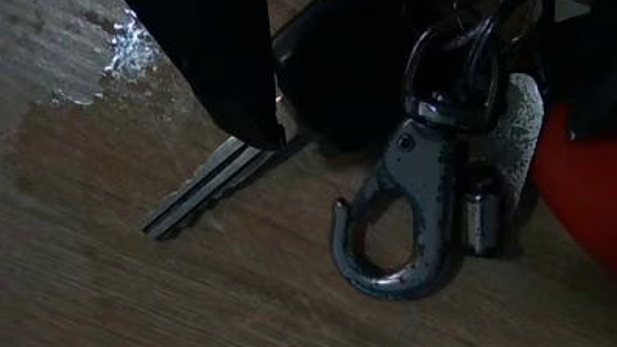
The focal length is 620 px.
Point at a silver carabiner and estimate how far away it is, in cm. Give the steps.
Position in the image: (418, 164)
Edges: (389, 299), (397, 128)
Size in the image = sqrt((397 - 389)**2 + (299 - 128)**2) = 171 px
True size ~ 3.4 cm
Distance = focal length * true size / size in the image = 620 * 3.4 / 171 = 12.3 cm
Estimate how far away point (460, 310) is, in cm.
12.7
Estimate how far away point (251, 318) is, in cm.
13.1
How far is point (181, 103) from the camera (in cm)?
13.1
